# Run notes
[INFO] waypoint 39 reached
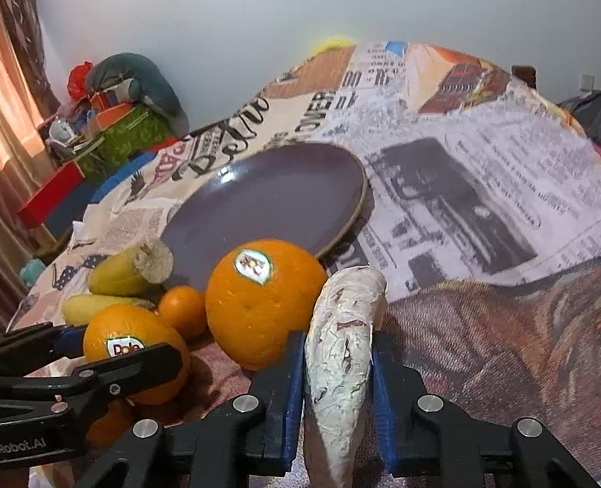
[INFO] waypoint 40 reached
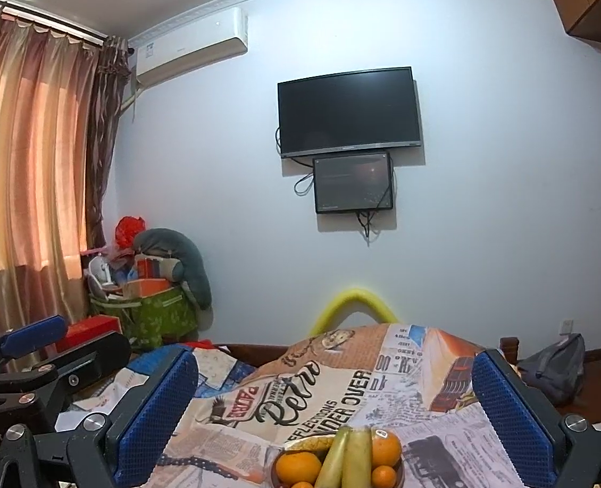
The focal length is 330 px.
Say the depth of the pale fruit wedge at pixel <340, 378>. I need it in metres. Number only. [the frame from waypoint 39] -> 0.095
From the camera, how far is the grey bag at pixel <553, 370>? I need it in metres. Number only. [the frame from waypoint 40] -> 1.099
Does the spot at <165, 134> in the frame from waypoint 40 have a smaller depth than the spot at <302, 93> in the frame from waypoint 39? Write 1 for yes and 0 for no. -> 0
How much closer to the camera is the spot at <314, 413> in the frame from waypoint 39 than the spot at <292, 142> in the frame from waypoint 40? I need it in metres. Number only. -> 1.570
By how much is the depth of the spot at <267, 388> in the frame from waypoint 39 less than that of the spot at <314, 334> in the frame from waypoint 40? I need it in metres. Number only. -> 1.679
